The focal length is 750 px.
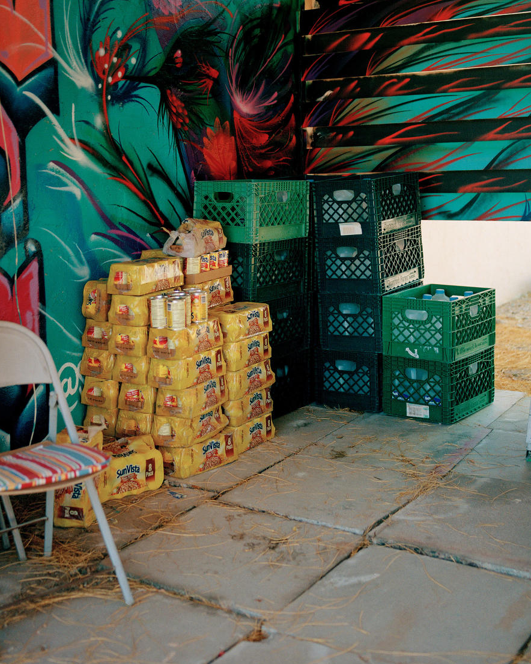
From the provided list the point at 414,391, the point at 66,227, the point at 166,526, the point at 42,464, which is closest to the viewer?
the point at 42,464

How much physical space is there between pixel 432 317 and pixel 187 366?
6.08ft

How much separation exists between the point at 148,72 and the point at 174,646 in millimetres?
3594

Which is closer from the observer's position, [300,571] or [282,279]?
[300,571]

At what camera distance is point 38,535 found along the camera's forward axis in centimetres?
365

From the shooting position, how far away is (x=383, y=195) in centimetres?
544

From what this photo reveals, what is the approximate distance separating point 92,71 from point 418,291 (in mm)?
2862

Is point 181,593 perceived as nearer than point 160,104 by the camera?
Yes

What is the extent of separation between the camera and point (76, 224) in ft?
14.5

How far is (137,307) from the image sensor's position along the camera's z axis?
13.8 feet

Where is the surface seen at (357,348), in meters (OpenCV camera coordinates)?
(0.69, 0.12, 5.59)

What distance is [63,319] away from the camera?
14.4 feet

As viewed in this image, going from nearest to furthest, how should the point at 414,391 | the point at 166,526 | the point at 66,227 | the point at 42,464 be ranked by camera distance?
the point at 42,464, the point at 166,526, the point at 66,227, the point at 414,391

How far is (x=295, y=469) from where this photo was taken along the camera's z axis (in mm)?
4460

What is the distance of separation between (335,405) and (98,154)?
2567 mm

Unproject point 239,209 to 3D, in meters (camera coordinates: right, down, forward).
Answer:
(-0.18, -0.83, 5.04)

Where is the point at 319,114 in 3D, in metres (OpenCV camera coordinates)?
(0.46, -1.86, 6.38)

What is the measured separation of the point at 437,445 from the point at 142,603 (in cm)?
245

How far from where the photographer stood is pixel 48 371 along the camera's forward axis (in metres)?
3.25

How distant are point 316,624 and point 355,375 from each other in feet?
9.66

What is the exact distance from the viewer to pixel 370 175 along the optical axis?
577 centimetres

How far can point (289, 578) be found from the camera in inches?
126
